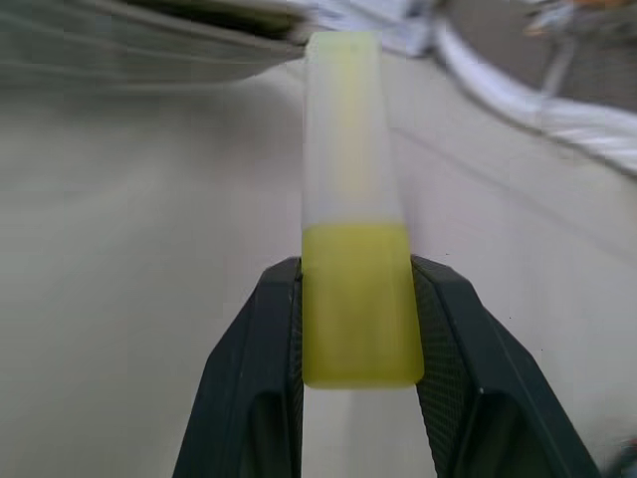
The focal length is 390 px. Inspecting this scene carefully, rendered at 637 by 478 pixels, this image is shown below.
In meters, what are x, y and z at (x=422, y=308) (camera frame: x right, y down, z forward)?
(0.022, 0.014, 0.080)

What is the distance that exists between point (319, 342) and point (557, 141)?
0.321 meters

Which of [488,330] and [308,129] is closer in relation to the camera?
[488,330]

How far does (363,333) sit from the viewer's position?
0.080 m

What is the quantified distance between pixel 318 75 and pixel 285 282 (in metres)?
0.075

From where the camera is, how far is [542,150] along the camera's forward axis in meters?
0.311

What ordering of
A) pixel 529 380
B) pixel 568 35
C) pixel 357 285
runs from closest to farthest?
1. pixel 529 380
2. pixel 357 285
3. pixel 568 35

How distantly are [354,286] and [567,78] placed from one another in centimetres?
29.2

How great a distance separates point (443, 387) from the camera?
0.068 m

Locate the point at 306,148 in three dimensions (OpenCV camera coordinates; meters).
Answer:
(-0.002, -0.025, 0.110)

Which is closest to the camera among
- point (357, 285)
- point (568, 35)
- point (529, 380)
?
point (529, 380)

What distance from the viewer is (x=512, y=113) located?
30.1 centimetres

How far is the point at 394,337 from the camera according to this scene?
0.261 ft

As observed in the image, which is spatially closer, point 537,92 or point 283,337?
point 283,337

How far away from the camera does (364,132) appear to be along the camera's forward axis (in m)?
0.110

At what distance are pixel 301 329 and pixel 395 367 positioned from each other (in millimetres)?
20

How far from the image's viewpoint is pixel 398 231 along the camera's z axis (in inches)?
3.64

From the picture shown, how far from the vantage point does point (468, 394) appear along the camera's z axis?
0.060 meters

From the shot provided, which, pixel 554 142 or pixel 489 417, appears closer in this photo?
pixel 489 417

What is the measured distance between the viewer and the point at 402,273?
0.284 ft

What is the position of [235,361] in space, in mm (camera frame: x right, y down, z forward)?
(-13, 20, 63)

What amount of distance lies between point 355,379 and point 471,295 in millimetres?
28

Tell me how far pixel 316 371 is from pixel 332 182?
47 millimetres
